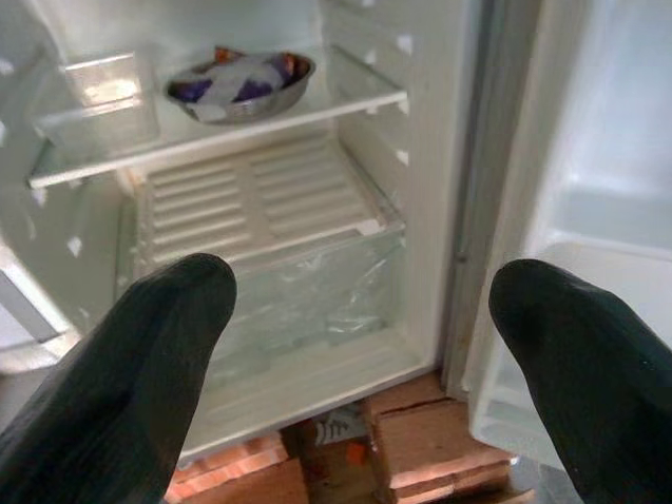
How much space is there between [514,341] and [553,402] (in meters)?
0.017

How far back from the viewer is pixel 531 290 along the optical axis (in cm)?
8.9

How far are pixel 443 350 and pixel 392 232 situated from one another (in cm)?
19.8

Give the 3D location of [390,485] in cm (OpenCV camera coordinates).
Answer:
(8.2, 35.0, 64.3)

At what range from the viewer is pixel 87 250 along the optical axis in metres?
0.486

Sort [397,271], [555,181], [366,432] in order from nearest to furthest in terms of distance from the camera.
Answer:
[555,181] → [397,271] → [366,432]

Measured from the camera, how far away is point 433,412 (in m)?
0.686

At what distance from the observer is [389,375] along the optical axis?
694 mm

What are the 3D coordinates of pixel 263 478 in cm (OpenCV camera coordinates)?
(-12.8, 39.7, 75.4)

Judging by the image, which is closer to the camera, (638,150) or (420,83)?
(638,150)

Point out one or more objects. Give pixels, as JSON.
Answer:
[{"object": "clear crisper drawer", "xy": [303, 301]}]

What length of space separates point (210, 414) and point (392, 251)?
38.0cm

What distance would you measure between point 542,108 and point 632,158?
0.371 ft

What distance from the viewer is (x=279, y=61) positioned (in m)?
0.487

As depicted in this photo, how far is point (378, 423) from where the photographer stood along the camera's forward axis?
2.248ft

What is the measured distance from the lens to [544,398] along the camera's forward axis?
83 mm

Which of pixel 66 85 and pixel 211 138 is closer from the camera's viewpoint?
pixel 211 138

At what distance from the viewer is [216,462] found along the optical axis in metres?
0.697
